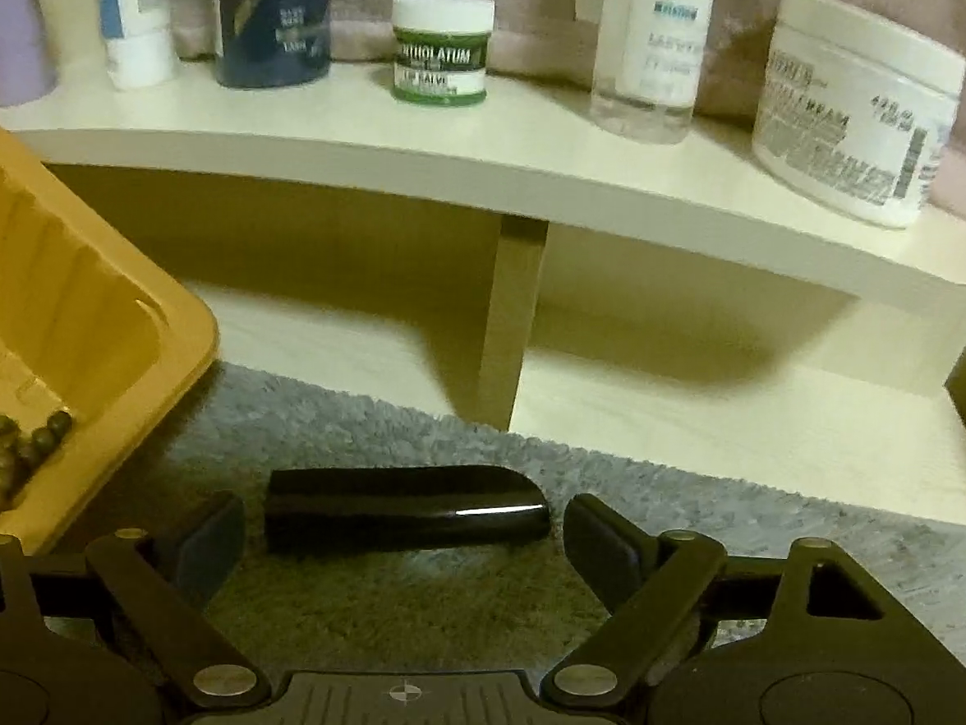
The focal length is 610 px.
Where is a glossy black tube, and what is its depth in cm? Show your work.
Pixel: (407, 507)
Opposite edges: (263, 513), (550, 507)
Span in the image = √((550 − 263)² + (513 − 507)²) = 287 px
Physical span ≈ 7.7 cm
Distance = focal length × physical span ÷ span in the image = 610 × 7.7 ÷ 287 = 16.4 cm
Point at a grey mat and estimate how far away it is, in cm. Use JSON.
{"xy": [817, 511], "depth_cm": 16.7}
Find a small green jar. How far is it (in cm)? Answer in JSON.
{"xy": [441, 47], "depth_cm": 16.3}
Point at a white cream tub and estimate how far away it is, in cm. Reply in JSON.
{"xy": [850, 108], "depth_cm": 11.7}
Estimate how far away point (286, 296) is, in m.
0.270
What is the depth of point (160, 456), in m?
0.188
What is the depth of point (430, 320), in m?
0.255
